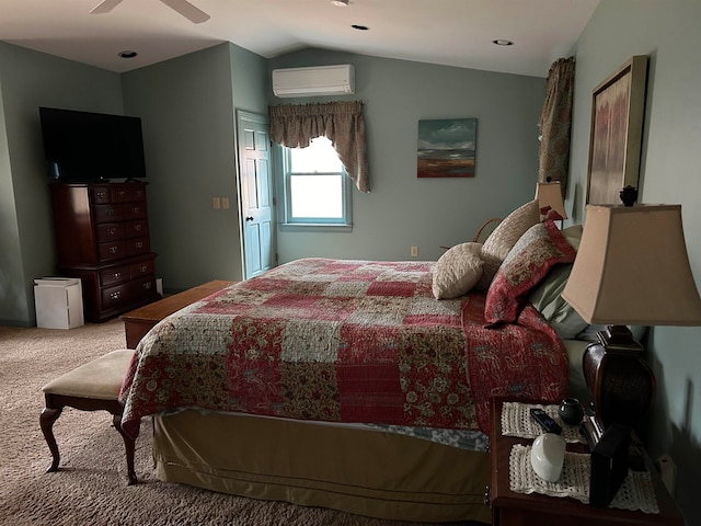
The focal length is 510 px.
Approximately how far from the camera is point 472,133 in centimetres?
534

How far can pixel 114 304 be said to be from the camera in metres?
4.85

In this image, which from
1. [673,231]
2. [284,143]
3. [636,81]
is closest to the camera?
[673,231]

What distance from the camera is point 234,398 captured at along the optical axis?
205cm

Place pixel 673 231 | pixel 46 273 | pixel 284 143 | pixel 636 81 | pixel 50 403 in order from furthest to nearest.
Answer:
pixel 284 143 → pixel 46 273 → pixel 50 403 → pixel 636 81 → pixel 673 231

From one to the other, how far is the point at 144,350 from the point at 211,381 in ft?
1.05

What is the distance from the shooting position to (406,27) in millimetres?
4090

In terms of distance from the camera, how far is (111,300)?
15.8 ft

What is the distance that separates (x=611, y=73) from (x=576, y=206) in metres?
1.19

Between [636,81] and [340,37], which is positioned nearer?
[636,81]

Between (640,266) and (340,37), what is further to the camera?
(340,37)

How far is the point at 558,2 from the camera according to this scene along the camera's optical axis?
2971mm

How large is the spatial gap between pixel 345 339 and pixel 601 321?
1032 millimetres

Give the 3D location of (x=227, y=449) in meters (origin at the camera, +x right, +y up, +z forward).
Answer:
(-0.52, -0.79, 2.16)

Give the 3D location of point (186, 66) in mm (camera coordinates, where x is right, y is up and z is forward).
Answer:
(-1679, 2016, 5215)

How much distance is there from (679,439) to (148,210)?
538 centimetres

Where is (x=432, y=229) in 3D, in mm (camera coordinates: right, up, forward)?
(908, 372, 5660)

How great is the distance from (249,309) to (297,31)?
346cm

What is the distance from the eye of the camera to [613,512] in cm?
112

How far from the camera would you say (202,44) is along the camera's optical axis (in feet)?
16.3

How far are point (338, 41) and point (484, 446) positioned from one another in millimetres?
4272

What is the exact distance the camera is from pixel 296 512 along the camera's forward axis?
2.08 meters

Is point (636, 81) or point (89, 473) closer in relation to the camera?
point (636, 81)
